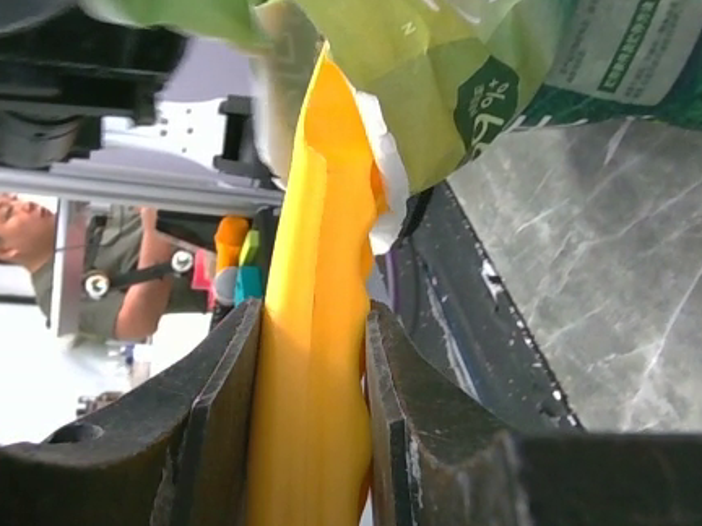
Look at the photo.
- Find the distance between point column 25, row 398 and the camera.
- 274.4 centimetres
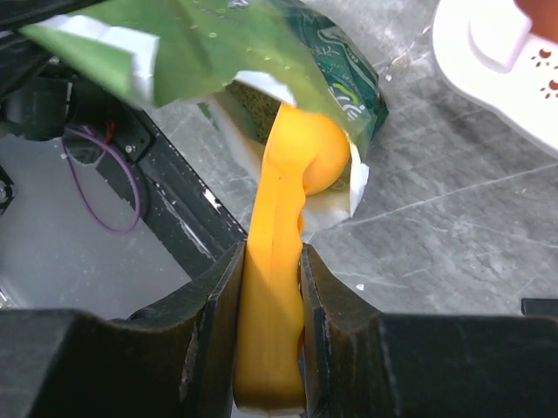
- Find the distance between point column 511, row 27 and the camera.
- 21.9 centimetres
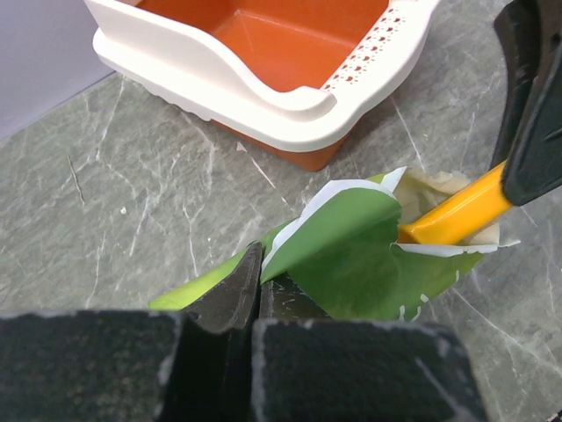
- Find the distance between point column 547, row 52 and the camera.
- 17.2 centimetres
